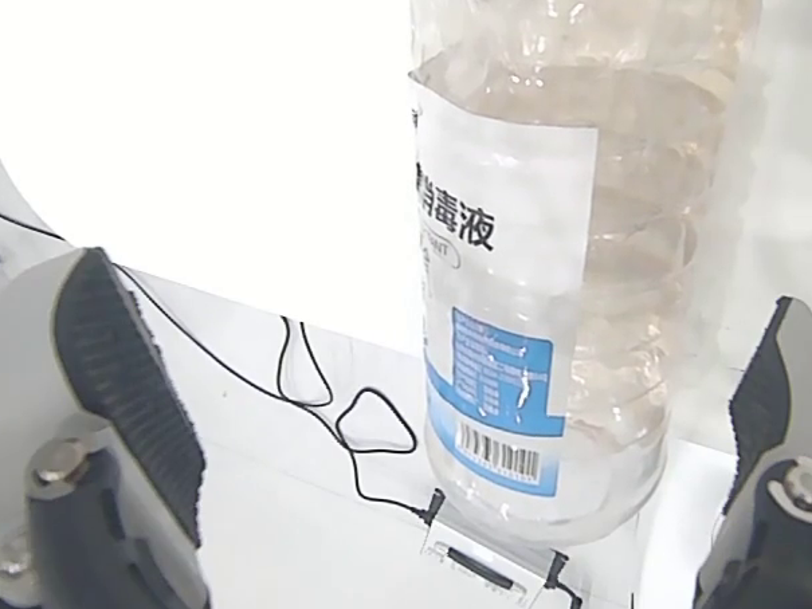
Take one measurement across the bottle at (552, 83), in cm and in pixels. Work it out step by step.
Physical size ≈ 5.6 cm
Opposite edges: (413, 54), (724, 120)
Size in the image = √((724 - 413)² + (120 - 54)²) = 318 px
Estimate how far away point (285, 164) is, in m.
0.219
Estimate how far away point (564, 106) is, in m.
0.100
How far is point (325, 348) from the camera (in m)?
1.187
